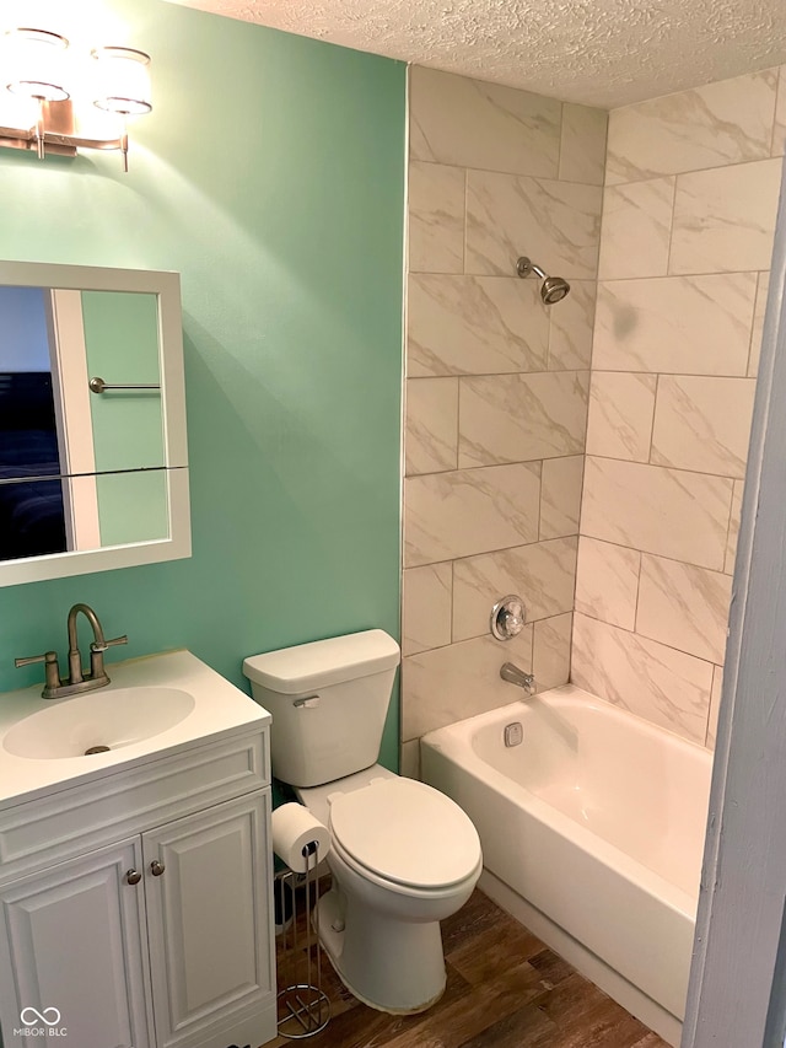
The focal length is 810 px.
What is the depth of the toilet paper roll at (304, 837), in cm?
202.0
